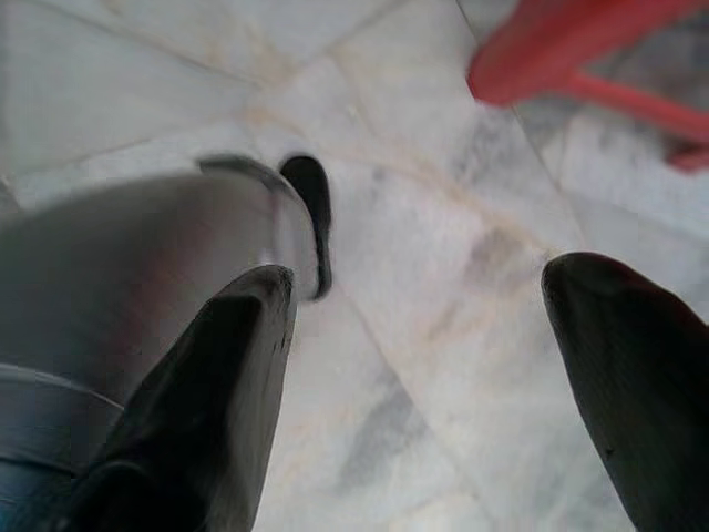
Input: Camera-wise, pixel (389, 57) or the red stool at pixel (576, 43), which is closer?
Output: The red stool at pixel (576, 43) is in front.
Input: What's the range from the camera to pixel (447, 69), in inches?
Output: 22.4 in from the camera.
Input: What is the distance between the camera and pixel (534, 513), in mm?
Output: Maybe 687 mm.
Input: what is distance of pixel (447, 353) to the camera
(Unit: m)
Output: Approximately 0.636 m.
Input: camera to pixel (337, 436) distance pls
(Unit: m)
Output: Somewhere near 0.654 m.
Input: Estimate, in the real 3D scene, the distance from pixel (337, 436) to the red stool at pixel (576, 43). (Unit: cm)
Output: 56.0 cm
